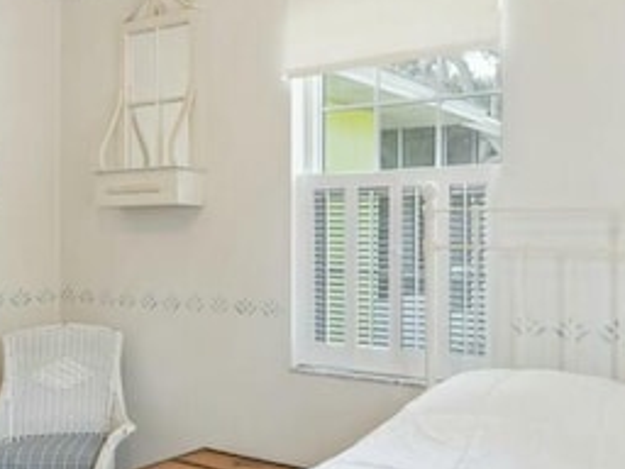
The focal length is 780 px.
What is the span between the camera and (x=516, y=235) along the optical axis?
8.26ft

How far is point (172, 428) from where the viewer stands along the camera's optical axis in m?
3.40

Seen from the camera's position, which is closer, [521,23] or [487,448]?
[487,448]

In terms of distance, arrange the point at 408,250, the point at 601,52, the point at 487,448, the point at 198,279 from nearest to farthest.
the point at 487,448 → the point at 601,52 → the point at 408,250 → the point at 198,279

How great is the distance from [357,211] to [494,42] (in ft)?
2.64

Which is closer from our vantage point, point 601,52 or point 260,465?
point 601,52

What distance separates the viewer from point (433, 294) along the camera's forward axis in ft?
8.59

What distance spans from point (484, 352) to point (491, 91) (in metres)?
0.89

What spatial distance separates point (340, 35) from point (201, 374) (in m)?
1.50

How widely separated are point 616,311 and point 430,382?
639 millimetres

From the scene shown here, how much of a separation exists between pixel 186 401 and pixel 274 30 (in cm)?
158

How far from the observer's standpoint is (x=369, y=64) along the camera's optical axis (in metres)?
2.84

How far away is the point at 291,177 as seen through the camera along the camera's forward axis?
306 centimetres

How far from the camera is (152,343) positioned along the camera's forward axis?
3.48 metres

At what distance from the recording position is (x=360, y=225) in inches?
116

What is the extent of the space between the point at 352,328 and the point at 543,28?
1.27 metres

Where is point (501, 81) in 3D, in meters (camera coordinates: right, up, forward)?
(0.63, 0.50, 2.55)

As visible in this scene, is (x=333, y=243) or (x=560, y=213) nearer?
(x=560, y=213)

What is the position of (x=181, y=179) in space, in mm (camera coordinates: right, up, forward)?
(-524, 223, 3227)

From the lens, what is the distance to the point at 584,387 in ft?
6.76

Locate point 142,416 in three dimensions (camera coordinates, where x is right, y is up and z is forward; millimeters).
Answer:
(-740, -804, 3500)

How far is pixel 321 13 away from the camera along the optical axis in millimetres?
2959

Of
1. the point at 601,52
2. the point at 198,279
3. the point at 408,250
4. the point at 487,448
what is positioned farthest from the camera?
the point at 198,279
